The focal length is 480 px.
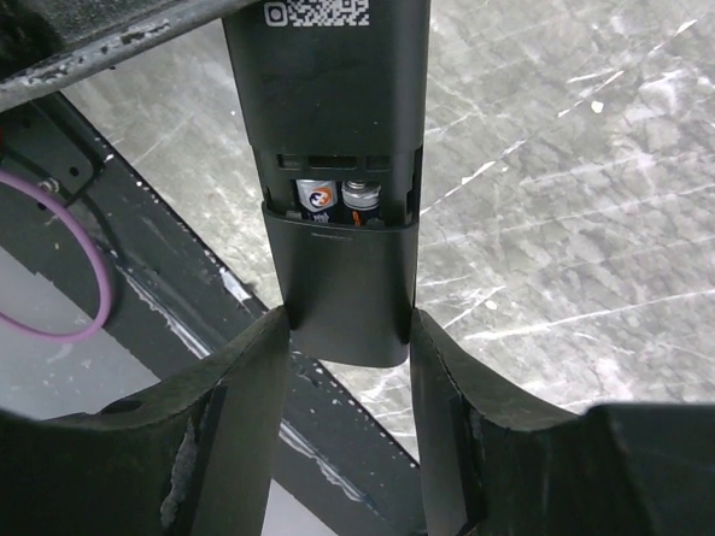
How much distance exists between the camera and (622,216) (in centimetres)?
29.5

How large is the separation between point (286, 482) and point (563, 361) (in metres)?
0.26

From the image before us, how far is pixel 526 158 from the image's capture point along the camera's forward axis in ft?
0.94

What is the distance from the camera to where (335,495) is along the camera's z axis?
1.410ft

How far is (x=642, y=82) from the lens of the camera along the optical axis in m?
0.26

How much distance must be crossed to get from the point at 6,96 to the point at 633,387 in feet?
1.30

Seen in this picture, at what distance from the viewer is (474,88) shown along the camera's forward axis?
273 millimetres

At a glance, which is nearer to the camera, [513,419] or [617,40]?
[513,419]

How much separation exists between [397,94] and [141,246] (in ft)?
0.99

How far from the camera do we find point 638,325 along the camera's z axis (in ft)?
1.07

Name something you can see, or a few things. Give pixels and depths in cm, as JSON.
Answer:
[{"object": "remote control", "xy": [329, 81], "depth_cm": 9.2}, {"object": "black cover", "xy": [339, 274], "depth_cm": 12.6}]

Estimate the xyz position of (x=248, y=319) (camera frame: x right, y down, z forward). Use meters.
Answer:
(-0.082, 0.039, 0.362)

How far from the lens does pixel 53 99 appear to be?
304 mm

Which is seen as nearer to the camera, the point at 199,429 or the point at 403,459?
the point at 199,429

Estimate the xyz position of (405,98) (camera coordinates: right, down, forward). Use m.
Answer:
(0.010, -0.034, 0.094)

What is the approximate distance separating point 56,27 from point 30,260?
343 mm

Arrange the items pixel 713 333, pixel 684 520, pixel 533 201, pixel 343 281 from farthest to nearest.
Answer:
pixel 713 333 → pixel 533 201 → pixel 343 281 → pixel 684 520

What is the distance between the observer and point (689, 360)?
334 mm
